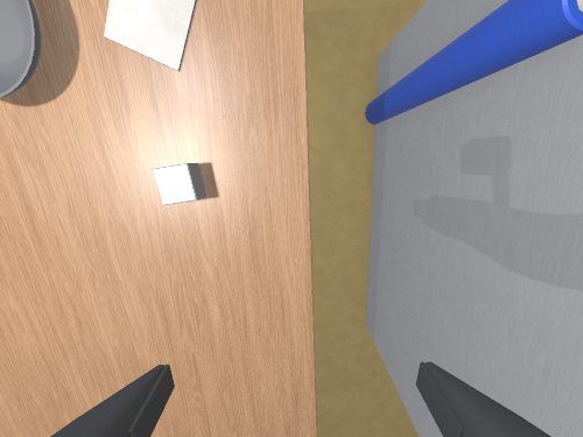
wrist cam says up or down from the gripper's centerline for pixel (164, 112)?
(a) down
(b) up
b
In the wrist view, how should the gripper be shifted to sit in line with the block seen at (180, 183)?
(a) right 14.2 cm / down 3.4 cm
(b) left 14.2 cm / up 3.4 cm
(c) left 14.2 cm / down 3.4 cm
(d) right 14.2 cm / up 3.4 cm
b
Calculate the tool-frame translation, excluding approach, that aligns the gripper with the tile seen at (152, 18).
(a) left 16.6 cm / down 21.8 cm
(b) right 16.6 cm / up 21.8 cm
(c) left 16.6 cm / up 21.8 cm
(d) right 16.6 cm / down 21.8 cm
c
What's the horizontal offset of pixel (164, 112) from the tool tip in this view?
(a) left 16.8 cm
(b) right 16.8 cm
a
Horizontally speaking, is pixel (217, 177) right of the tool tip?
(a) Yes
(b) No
b
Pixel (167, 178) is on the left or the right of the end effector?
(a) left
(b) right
a
